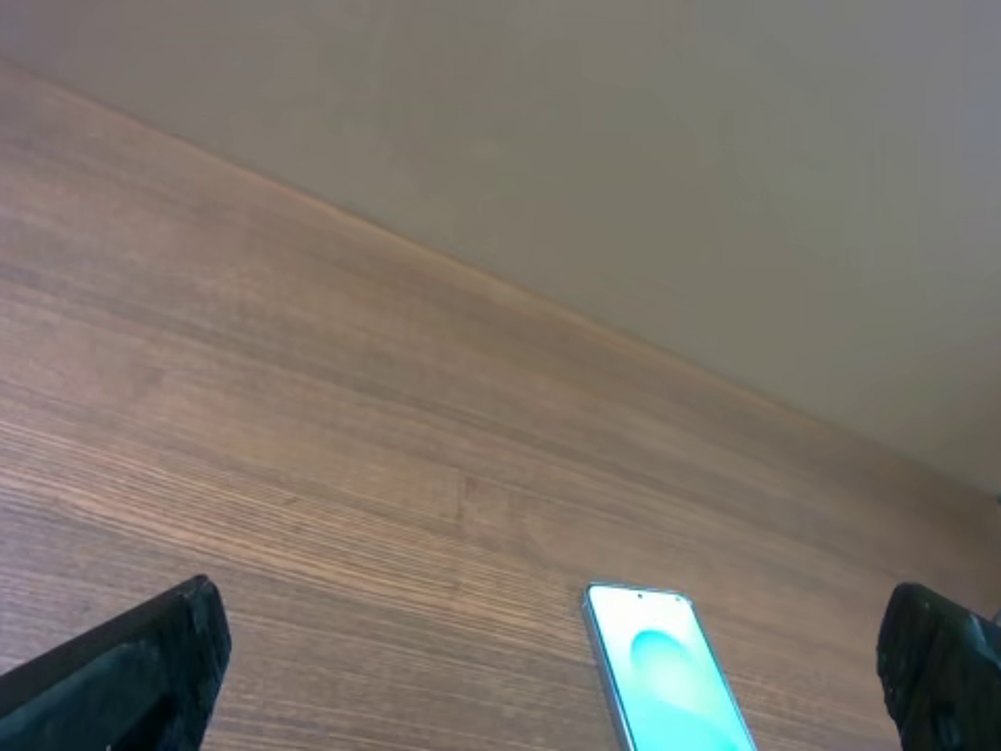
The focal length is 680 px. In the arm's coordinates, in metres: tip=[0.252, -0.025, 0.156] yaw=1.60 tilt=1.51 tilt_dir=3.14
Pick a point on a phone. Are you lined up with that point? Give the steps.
Phone: pixel (672, 699)
Going straight down, the gripper lands: below the image
Error right in the image ~ 0.146 m
Error up in the image ~ 0.132 m
Image right, in the arm's axes = (cos(yaw), sin(yaw)) = (cos(1.60), sin(1.60)) = (-0.029, 1.000)
Image up, in the arm's axes = (-sin(yaw), cos(yaw)) = (-1.000, -0.029)
Move = error right * image right + error up * image up = 0.146 * (-0.029, 1.000) + 0.132 * (-1.000, -0.029) = (-0.136, 0.142) m
Goal = tip + move = (0.252, -0.025) + (-0.136, 0.142) = (0.116, 0.117) m
Length of the move = sqrt((-0.136)**2 + 0.142**2) = 0.197 m
Lined up (within 0.02 m)? 0.197 >= 0.02, so no
